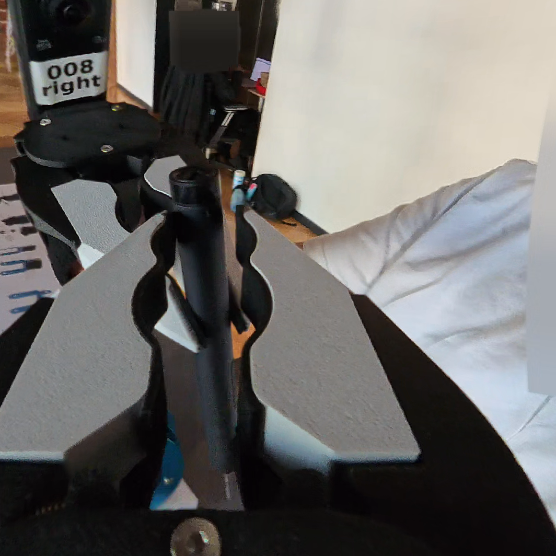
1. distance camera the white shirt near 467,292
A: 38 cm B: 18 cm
A
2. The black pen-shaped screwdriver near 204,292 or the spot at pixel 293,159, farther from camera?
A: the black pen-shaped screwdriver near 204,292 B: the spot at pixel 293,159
B
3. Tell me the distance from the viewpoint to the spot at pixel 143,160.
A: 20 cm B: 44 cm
A
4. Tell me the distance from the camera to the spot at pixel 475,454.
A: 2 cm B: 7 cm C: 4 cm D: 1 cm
B
